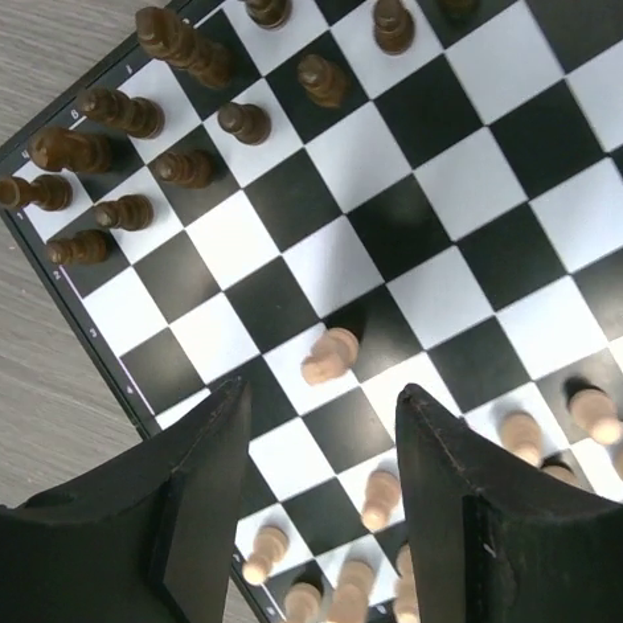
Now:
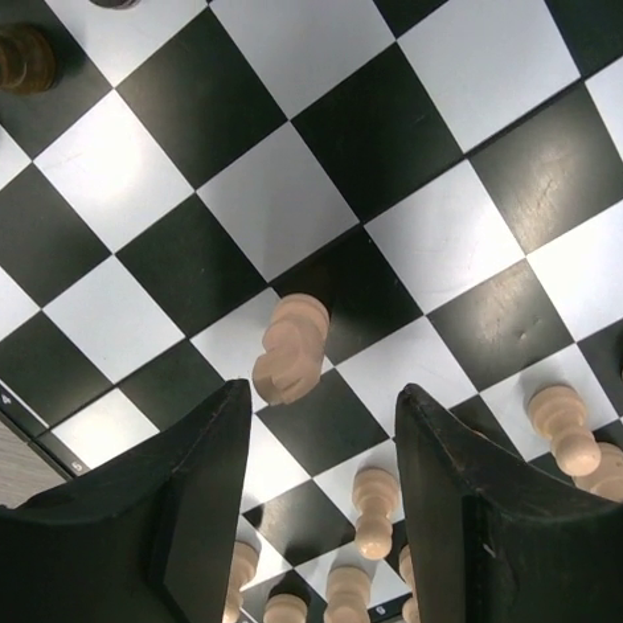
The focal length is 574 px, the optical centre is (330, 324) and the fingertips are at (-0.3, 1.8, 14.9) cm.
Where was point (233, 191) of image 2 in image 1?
[304, 255]
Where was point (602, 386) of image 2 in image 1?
[555, 417]
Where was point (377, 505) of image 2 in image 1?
[384, 505]
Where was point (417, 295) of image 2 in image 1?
[420, 336]
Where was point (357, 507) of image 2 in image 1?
[368, 505]
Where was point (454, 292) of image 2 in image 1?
[446, 336]
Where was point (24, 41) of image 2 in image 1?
[197, 159]
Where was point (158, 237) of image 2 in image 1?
[252, 282]
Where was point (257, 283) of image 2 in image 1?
[313, 318]
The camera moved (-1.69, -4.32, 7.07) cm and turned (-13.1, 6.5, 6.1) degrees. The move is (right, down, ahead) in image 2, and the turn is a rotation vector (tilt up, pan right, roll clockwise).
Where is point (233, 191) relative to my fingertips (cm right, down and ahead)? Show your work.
Same point in image 1: (304, 255)
Lens distortion: small
Corrected for the turn = (304, 255) rotated by (13.1, -6.5, -6.1) degrees = (220, 121)
Disparity in y = 121 - 191 = -70 px
Pixels from centre = 121 - 324 = -203 px
Depth = (focal length * move down - pixels from centre * move ahead) / disparity = (574 * (-4.32) - (-203) * 7.07) / (-70) = (-2479.68 - (-1435.21)) / (-70) = -1044.47 / (-70) = 14.9 cm
Right of the camera = (x - centre x) * depth / focal length = (233 - 330) * 14.9 / 574 = -2.5 cm
Down from the camera = (y - centre y) * depth / focal length = (191 - 324) * 14.9 / 574 = -3.5 cm
From the fingertips = (right, down, depth) - fingertips = (-2.5, -3.5, 14.9) - (-0.3, 1.8, 14.9) = (-2.2, -5.3, 0.0) cm
Between the fingers? no
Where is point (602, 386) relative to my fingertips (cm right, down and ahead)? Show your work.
Same point in image 1: (555, 417)
Lens distortion: small
Corrected for the turn = (555, 417) rotated by (13.1, -6.5, -6.1) degrees = (483, 264)
Disparity in y = 264 - 386 = -122 px
Pixels from centre = 264 - 324 = -60 px
Depth = (focal length * move down - pixels from centre * move ahead) / disparity = (574 * (-4.32) - (-60) * 7.07) / (-122) = (-2479.68 - (-424.2)) / (-122) = -2055.48 / (-122) = 16.8 cm
Right of the camera = (x - centre x) * depth / focal length = (602 - 330) * 16.8 / 574 = 8.0 cm
Down from the camera = (y - centre y) * depth / focal length = (386 - 324) * 16.8 / 574 = 1.8 cm
From the fingertips = (right, down, depth) - fingertips = (8.0, 1.8, 16.8) - (-0.3, 1.8, 14.9) = (8.3, 0.0, 1.9) cm
Between the fingers? no
